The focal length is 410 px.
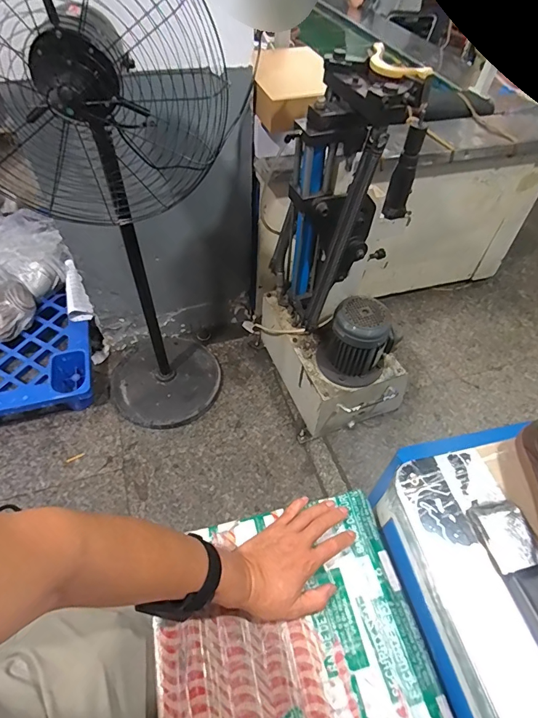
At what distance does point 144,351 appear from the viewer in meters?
1.59

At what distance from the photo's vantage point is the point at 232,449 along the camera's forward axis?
1390 mm

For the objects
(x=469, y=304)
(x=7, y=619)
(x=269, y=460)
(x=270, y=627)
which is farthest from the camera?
(x=469, y=304)

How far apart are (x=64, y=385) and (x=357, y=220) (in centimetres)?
114.6

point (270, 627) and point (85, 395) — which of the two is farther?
point (85, 395)

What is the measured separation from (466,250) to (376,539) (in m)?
1.58

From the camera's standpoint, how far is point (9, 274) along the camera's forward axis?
1.52 meters

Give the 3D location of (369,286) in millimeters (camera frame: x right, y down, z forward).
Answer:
(436, -316, 1760)

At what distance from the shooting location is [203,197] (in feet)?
4.16

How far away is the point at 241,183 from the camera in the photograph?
50.51 inches

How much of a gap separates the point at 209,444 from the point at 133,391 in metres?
0.35

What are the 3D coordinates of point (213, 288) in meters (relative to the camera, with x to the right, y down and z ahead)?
(-0.218, -0.275, 1.587)

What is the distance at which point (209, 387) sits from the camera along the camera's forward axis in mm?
1501

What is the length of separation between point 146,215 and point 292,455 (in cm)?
90.2

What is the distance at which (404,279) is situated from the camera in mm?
1819

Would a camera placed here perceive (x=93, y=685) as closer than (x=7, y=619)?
No

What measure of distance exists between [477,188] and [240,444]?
127.8cm

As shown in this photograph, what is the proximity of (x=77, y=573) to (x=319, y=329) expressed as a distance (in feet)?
3.67

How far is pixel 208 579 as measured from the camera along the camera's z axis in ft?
1.43

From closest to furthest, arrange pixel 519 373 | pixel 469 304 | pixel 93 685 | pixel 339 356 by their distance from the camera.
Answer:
pixel 93 685, pixel 339 356, pixel 519 373, pixel 469 304

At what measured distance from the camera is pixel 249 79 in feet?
3.46

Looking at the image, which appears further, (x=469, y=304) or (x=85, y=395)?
(x=469, y=304)

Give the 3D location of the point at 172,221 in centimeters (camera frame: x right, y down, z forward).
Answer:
(-30.6, -43.5, 128.9)
